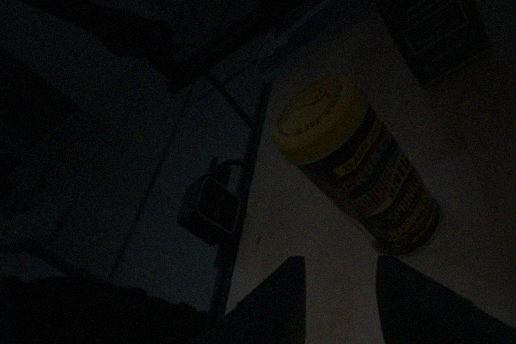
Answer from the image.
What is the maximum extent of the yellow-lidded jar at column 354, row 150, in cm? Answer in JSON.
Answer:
{"value_cm": 11.5}
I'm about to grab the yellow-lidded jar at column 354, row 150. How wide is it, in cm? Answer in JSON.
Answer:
{"value_cm": 4.6}
